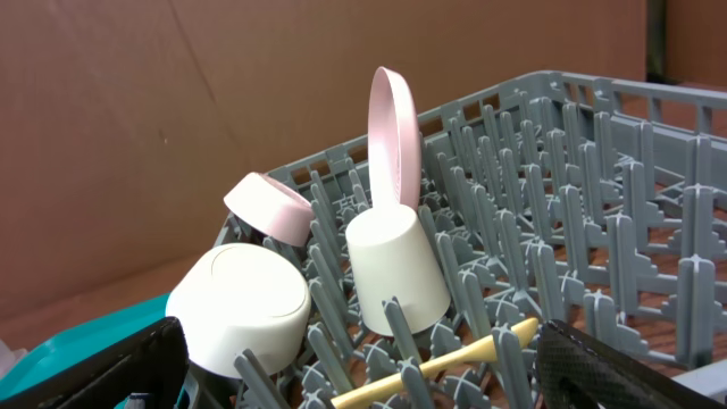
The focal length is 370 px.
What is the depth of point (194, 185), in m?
0.610
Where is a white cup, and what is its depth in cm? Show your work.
Pixel: (394, 266)
Edges: (382, 206), (412, 332)
Size in the image = √((412 - 382)² + (332 - 206)²) = 130 px
Actual size ≈ 10.1 cm
Depth = focal length × actual size / size in the image = 370 × 10.1 / 130 = 28.7 cm
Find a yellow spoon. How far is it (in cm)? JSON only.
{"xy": [478, 352], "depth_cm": 24.7}
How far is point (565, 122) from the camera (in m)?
0.490
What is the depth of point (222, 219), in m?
0.640
